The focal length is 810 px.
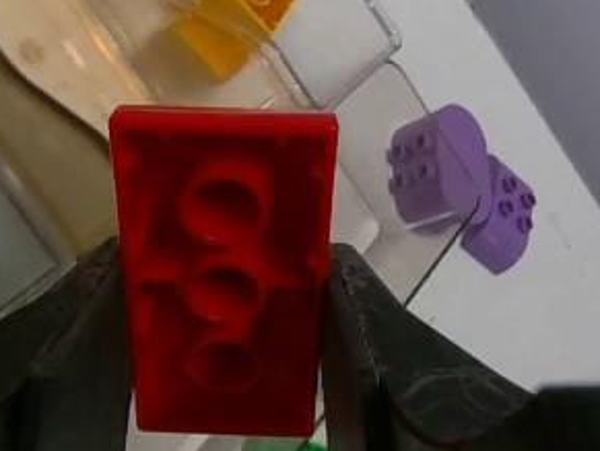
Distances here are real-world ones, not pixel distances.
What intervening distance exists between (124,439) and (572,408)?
0.099 meters

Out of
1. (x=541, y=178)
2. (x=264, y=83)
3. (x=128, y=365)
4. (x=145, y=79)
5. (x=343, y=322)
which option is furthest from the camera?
(x=541, y=178)

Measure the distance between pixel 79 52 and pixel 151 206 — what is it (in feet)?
0.708

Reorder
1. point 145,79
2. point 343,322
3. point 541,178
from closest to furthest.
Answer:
1. point 343,322
2. point 145,79
3. point 541,178

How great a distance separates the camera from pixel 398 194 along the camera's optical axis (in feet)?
1.351

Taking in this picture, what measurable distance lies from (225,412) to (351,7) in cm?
23.9

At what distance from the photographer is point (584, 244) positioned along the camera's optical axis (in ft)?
1.718

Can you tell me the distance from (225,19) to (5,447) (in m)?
0.254

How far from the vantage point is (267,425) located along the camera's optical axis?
0.142 m

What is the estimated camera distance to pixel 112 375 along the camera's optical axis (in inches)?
4.46

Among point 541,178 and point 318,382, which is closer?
point 318,382

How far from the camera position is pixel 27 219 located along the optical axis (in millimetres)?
279

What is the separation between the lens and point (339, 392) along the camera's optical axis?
0.333 feet

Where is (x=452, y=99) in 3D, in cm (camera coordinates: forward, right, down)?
(47.1, 8.8, -7.3)

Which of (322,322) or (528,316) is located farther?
(528,316)

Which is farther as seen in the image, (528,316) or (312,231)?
(528,316)

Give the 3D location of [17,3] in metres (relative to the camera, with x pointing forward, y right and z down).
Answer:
(0.299, -0.108, -0.085)

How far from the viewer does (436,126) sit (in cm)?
39.3

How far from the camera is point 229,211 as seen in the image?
119 mm

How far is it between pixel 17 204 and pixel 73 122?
58mm

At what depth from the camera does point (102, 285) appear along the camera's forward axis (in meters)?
0.115

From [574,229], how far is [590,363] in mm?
83

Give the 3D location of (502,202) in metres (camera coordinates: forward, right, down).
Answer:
(0.439, 0.108, -0.013)
